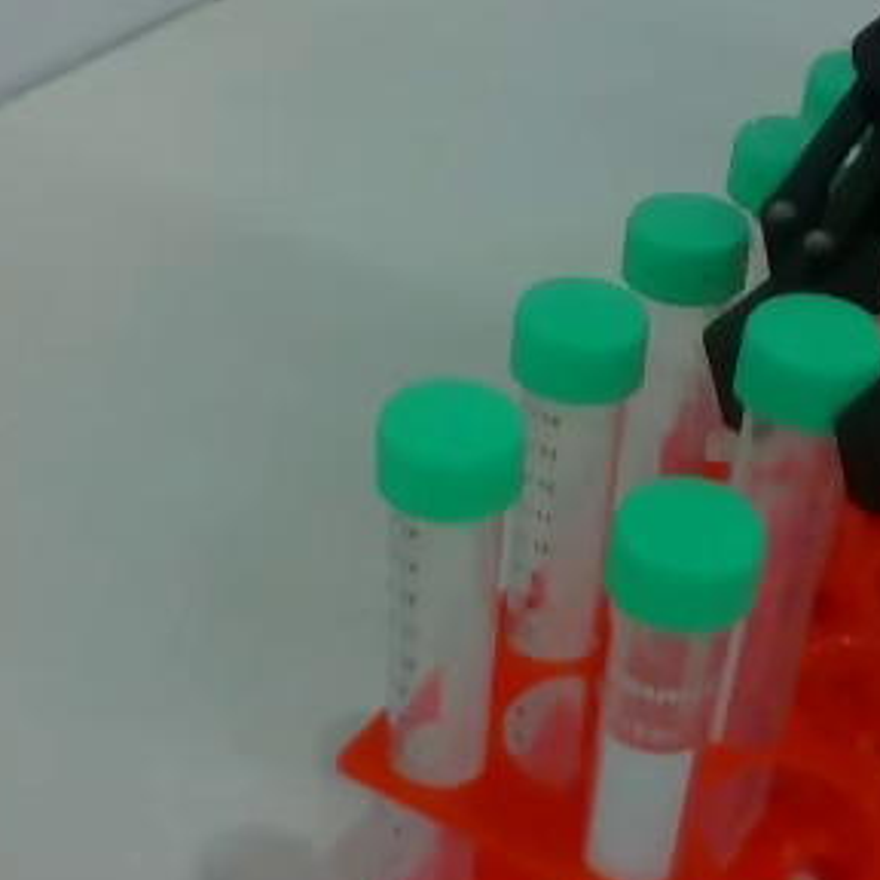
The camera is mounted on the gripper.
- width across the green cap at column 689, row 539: 0.8 inches
